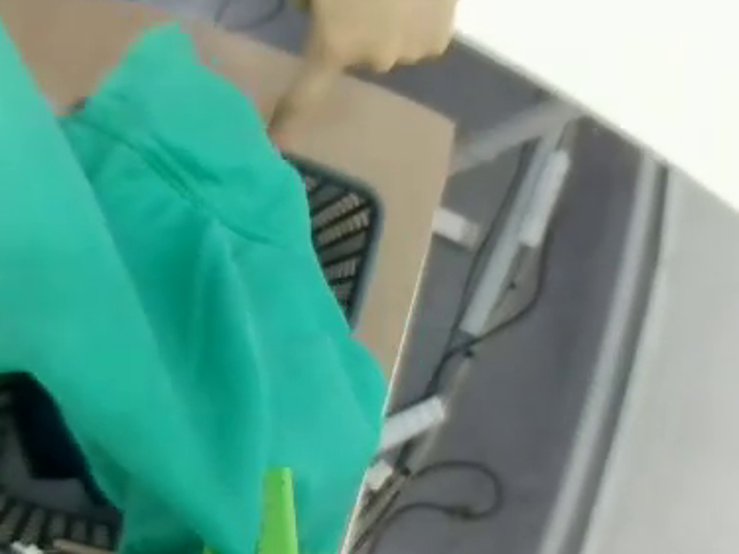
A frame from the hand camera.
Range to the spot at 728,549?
Looking through the camera, the spot at 728,549 is about 124.8cm away.
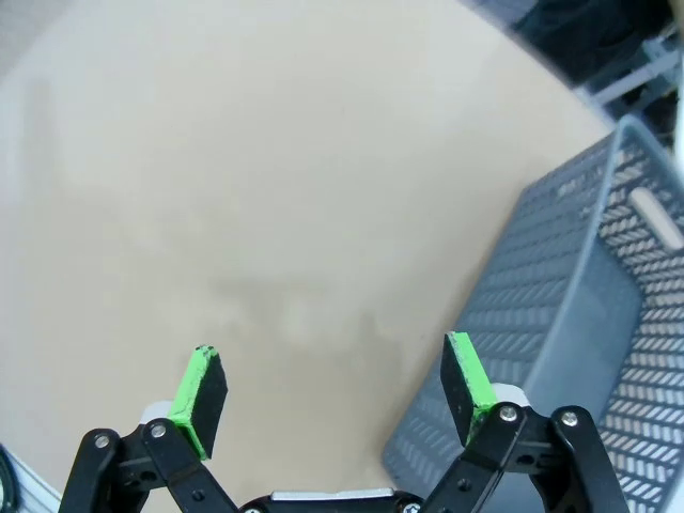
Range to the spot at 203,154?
Looking through the camera, the spot at 203,154 is about 26.8cm away.
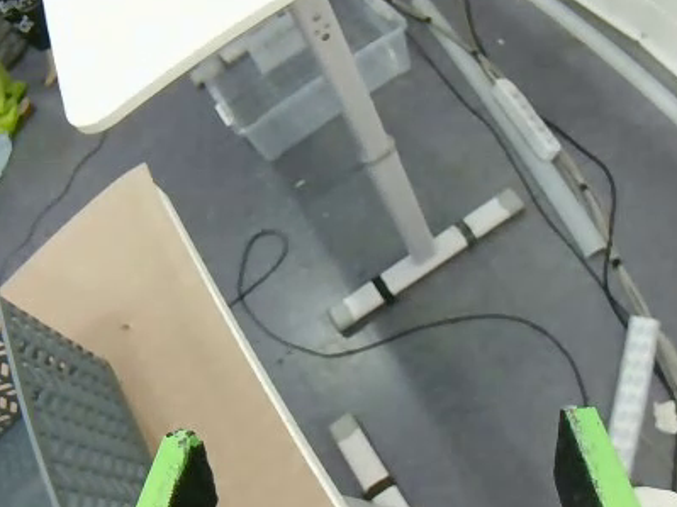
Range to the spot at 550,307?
Looking through the camera, the spot at 550,307 is about 125.6cm away.
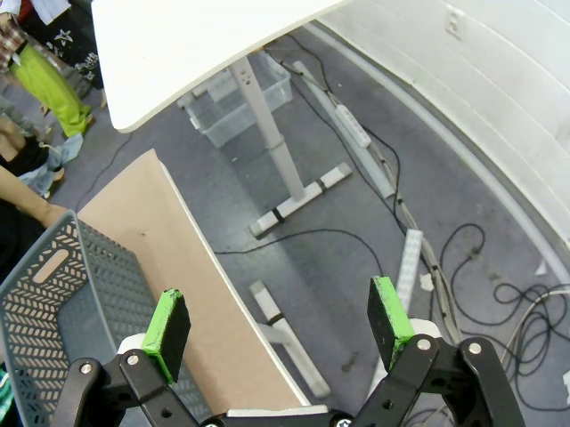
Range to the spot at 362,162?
Looking through the camera, the spot at 362,162 is about 139.2cm away.
